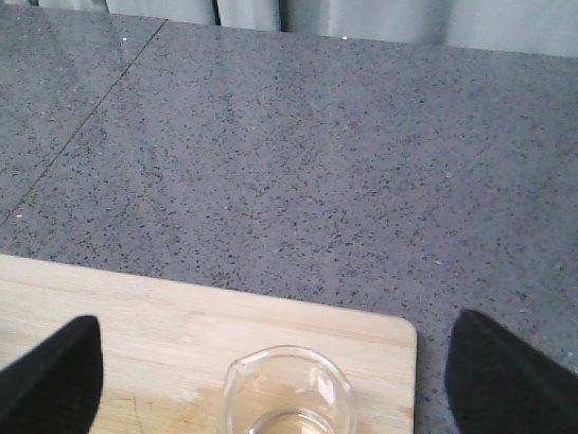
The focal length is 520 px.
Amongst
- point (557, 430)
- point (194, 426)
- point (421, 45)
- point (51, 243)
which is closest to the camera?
point (557, 430)

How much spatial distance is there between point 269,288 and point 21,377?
226 mm

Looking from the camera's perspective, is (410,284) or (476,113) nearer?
(410,284)

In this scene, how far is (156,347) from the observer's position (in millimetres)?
265

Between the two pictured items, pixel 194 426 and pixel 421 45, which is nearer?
pixel 194 426

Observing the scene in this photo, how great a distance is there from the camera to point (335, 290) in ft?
1.006

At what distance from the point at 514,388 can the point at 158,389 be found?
196 millimetres

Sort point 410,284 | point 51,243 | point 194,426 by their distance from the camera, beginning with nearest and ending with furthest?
point 194,426, point 410,284, point 51,243

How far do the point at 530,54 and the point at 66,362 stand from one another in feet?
1.597

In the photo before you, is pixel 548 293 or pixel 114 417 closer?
pixel 114 417

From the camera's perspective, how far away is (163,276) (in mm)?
316

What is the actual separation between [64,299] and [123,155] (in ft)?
0.465

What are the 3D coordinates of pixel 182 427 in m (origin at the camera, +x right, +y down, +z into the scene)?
(-0.048, 0.095, 0.238)

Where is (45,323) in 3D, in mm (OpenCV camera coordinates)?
(-129, 56, 276)

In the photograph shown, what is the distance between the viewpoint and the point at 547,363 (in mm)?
92

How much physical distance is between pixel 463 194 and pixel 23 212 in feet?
0.986

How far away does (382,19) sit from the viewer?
18.97 inches

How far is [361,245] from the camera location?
329mm

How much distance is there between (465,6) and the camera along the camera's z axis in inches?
18.60

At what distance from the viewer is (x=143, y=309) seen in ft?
0.919

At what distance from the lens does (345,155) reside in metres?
0.387

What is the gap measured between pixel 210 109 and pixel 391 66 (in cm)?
16.8

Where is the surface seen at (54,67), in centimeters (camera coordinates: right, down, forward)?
(-21.6, -13.8, 47.8)
